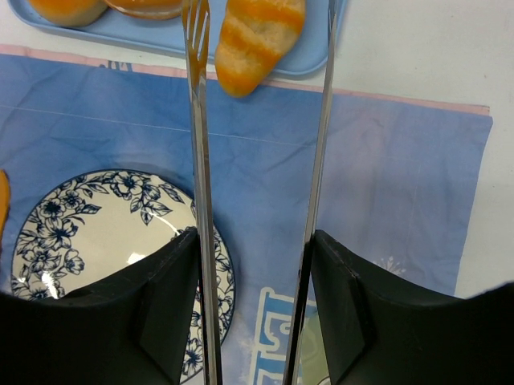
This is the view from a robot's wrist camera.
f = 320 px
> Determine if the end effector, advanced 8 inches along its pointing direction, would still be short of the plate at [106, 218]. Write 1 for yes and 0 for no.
0
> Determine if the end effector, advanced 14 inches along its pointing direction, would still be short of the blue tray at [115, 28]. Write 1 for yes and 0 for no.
0
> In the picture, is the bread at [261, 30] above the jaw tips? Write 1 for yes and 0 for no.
1
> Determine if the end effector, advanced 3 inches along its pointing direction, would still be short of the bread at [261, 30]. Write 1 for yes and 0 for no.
1
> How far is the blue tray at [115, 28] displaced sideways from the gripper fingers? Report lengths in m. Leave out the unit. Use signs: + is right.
-0.131
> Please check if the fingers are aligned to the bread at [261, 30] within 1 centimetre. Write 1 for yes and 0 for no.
0
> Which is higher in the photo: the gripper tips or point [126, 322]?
the gripper tips
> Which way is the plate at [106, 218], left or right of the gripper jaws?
left
